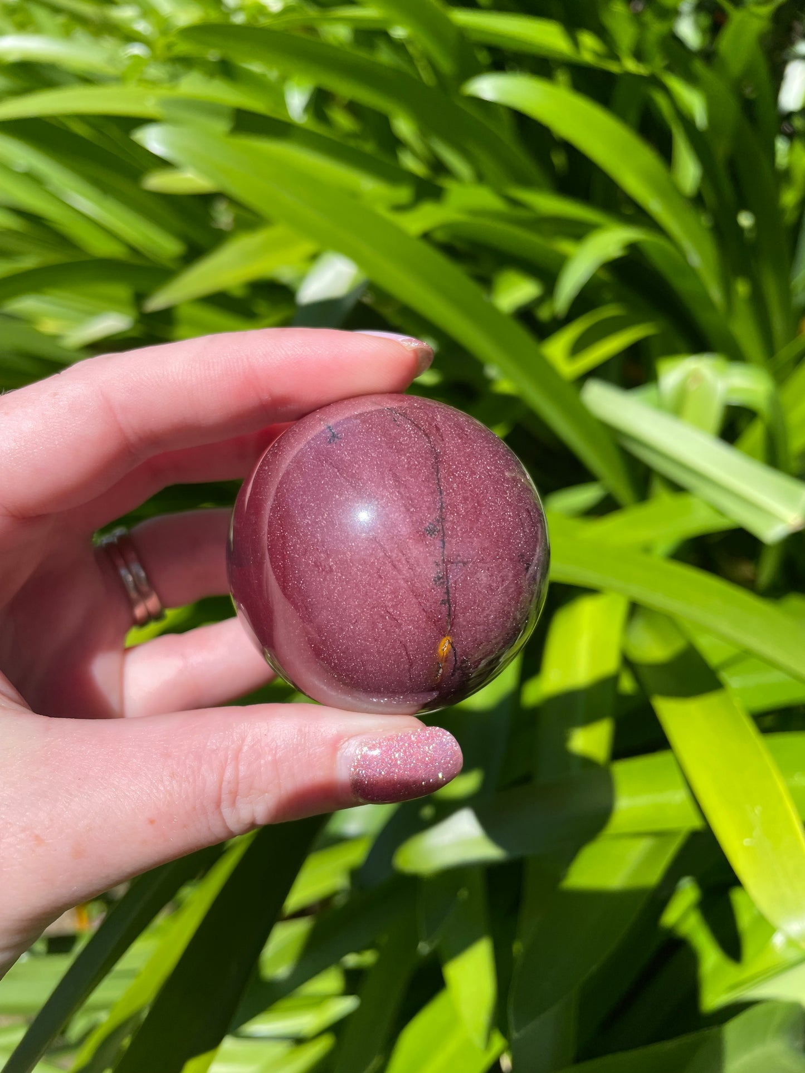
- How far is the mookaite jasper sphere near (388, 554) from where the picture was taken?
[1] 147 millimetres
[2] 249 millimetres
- 1
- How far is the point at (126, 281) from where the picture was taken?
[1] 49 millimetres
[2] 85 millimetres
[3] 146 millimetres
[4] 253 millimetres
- 4
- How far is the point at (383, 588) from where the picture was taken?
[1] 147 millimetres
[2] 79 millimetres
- 1
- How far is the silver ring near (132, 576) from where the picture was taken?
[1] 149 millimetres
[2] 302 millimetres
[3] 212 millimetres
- 3
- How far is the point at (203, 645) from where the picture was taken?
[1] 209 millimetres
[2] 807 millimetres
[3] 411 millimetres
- 1
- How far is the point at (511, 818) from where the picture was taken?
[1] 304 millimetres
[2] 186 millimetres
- 2
